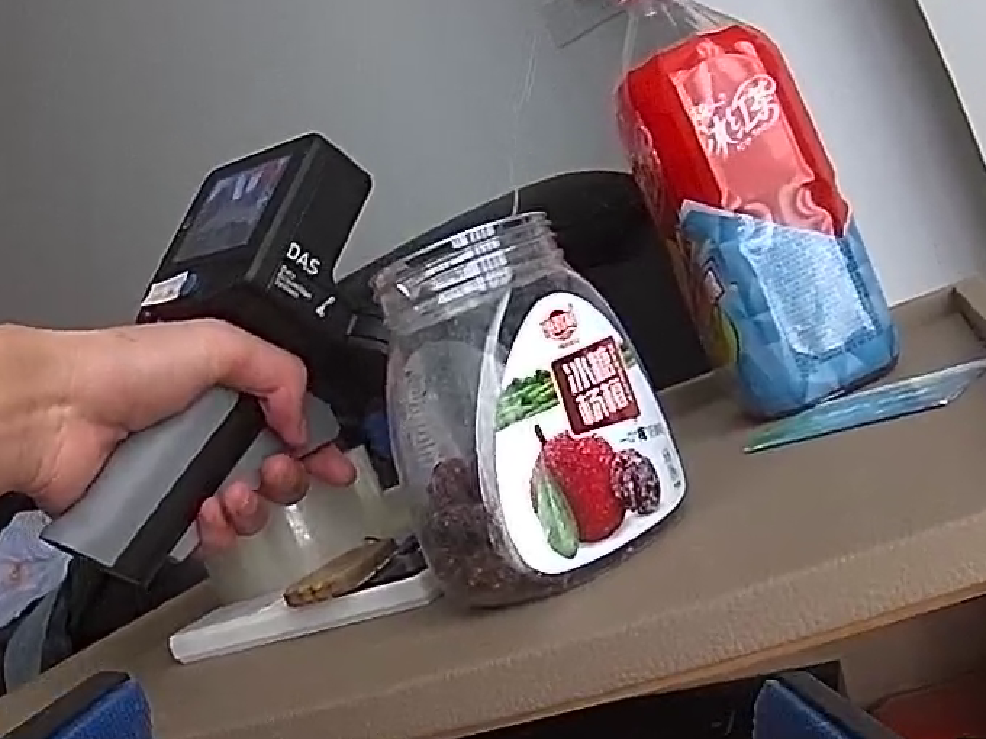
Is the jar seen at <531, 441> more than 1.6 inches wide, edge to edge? Yes
